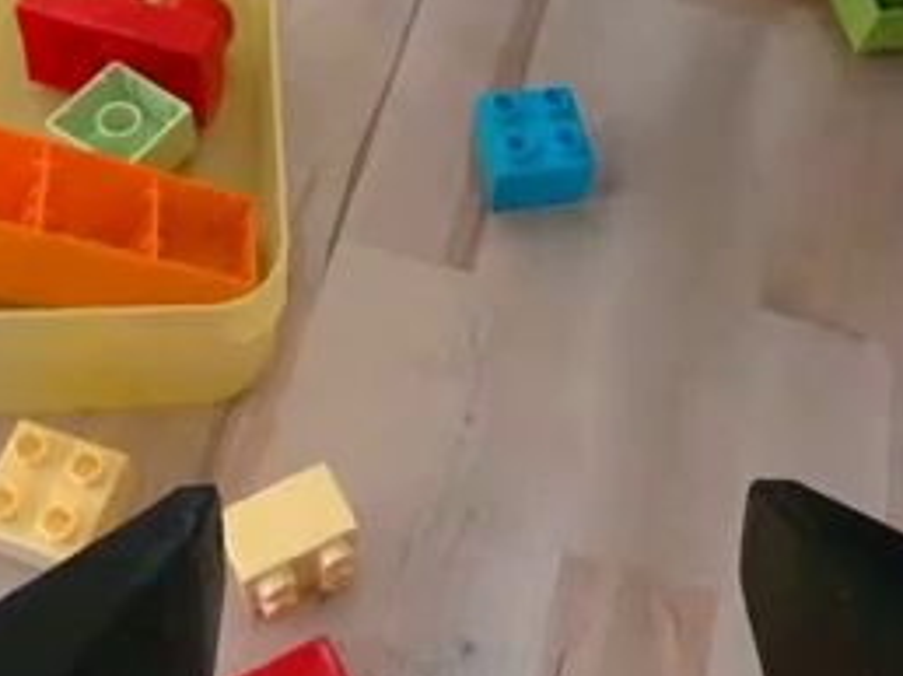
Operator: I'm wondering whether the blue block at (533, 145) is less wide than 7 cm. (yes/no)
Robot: Yes.
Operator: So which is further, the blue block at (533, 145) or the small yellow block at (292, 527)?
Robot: That's the blue block.
